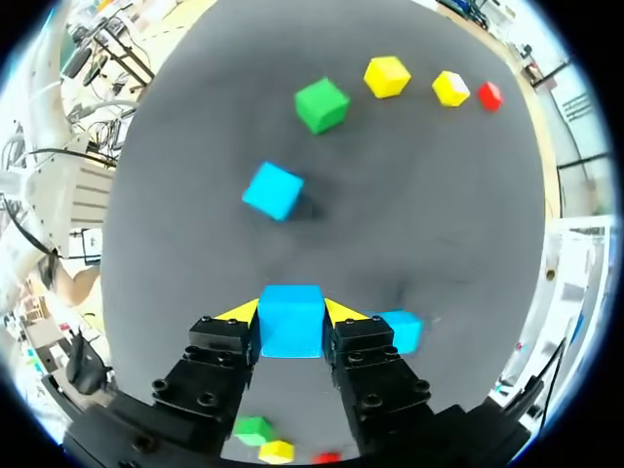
[INFO] the blue cube seen at (271,194) width, estimated: 3.3cm
[INFO] the yellow cube seen at (386,77) depth from viewpoint: 13.6cm
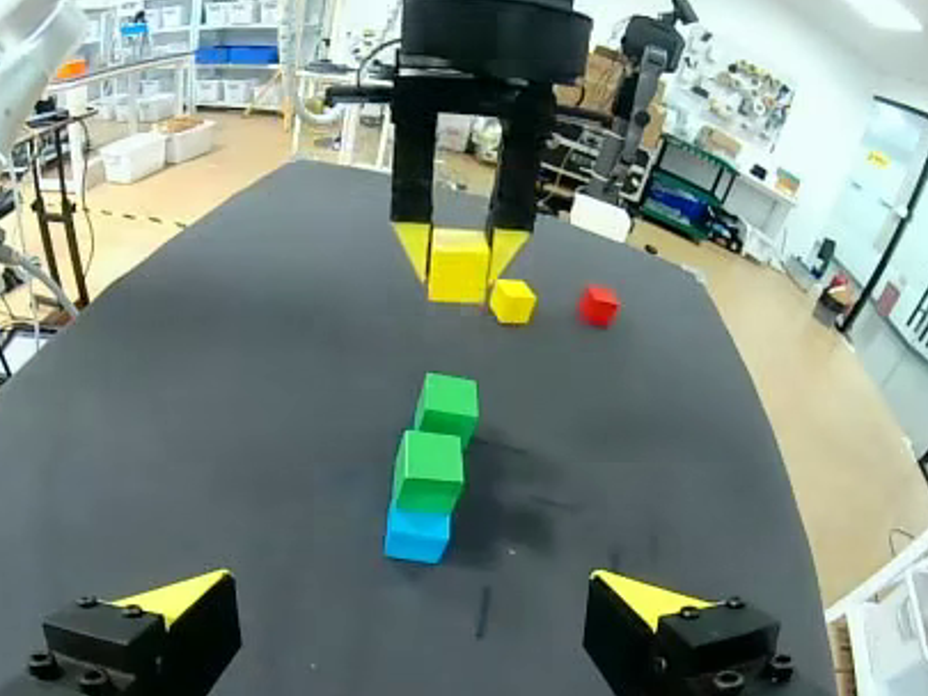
[INFO] the yellow cube seen at (457,252) width, estimated: 2.9cm
[INFO] the green cube seen at (431,461) depth from viewpoint: 23.7cm
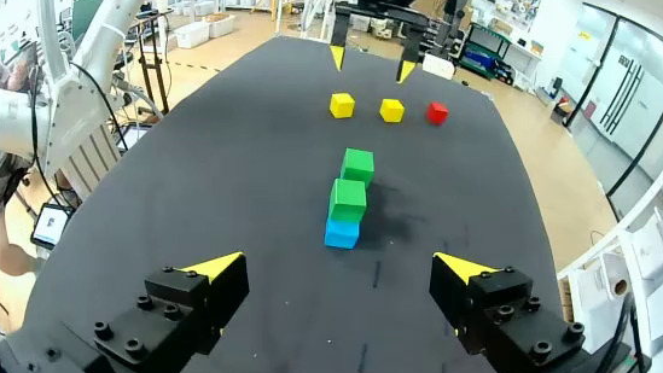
[INFO] the green cube seen at (347,197) depth from viewpoint: 23.5cm
